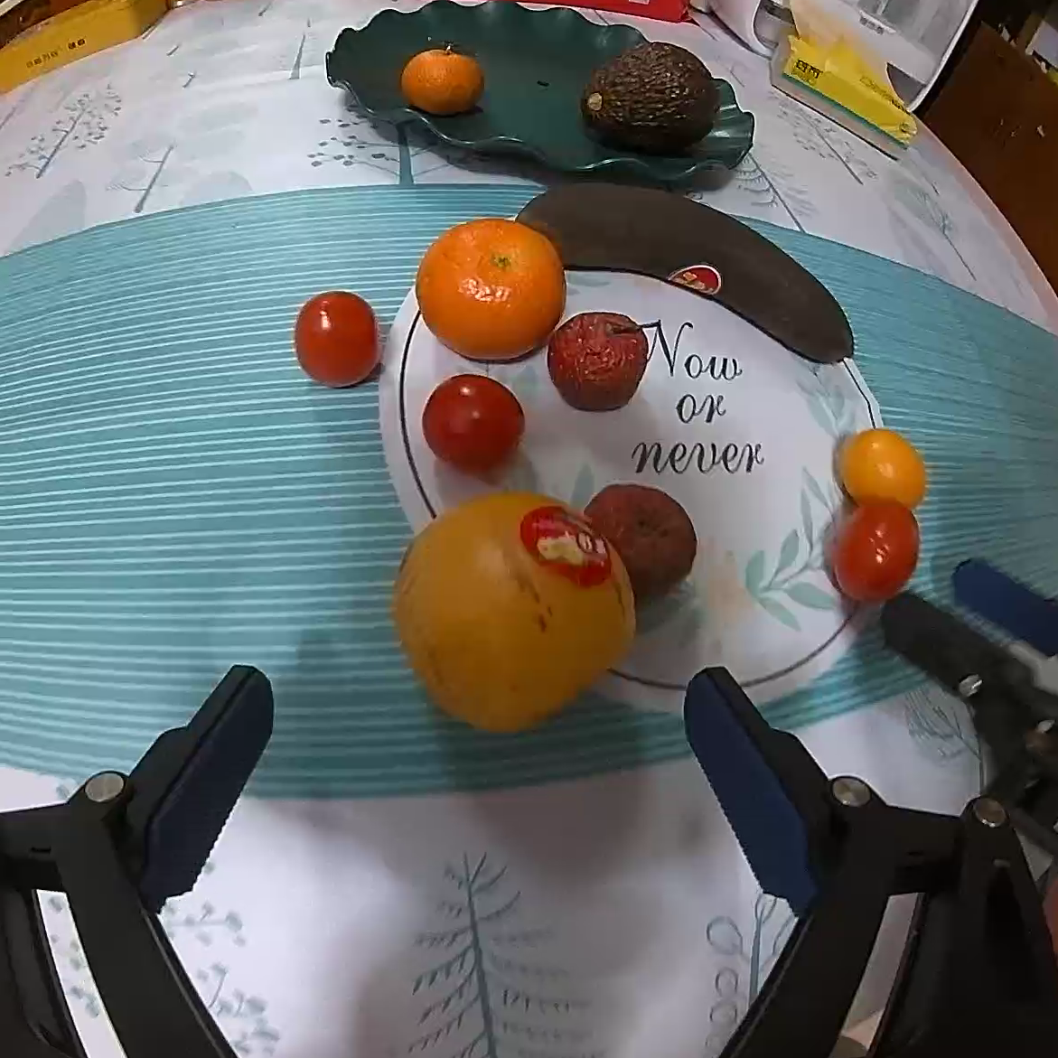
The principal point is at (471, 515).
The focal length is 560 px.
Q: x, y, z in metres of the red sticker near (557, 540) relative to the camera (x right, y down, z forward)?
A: (0.016, 0.003, 0.104)
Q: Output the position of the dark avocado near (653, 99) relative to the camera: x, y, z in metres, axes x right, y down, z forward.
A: (0.083, -0.194, 0.190)
